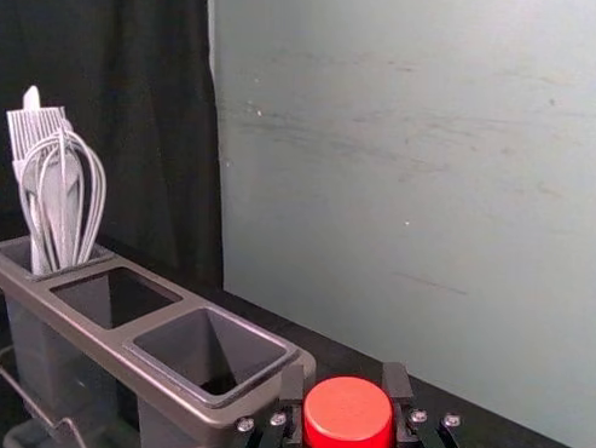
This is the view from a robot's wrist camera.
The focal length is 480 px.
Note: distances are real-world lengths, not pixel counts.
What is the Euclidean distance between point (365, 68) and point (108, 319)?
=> 59.2 centimetres
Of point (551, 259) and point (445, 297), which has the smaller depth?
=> Point (551, 259)
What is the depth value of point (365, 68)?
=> 71.8 centimetres
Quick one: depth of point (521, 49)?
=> 57.7 centimetres
